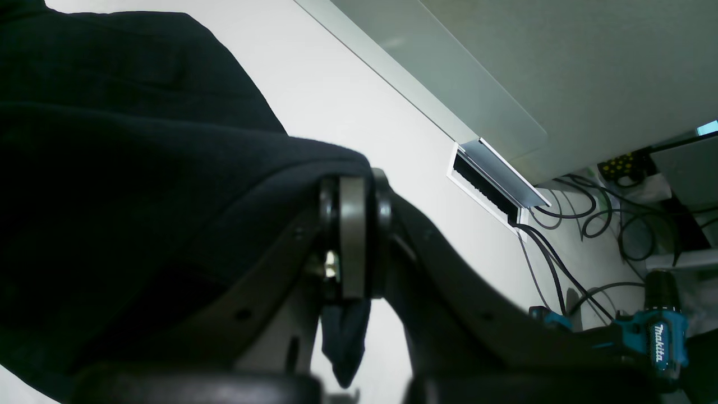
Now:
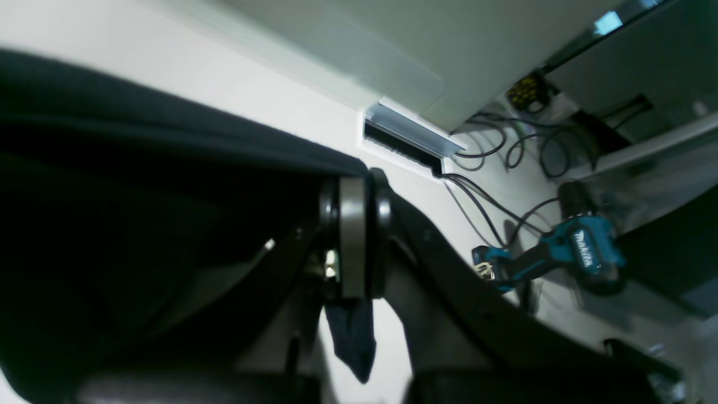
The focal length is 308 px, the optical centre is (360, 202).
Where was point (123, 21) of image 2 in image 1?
[311, 35]
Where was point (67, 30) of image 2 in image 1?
[272, 31]
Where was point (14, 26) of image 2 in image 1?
[239, 19]
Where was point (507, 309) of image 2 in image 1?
on the gripper
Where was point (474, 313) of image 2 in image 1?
on the gripper
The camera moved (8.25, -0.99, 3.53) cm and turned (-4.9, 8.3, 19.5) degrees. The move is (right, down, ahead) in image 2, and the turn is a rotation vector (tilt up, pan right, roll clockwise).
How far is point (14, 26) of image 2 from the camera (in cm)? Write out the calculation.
In image 1: (239, 19)
Lens distortion: too large to triangulate
Estimated depth ≈ 33.5 cm
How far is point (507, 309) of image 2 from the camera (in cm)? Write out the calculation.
In image 1: it moves with the camera, so can't triangulate
Estimated depth ≈ 5.9 cm
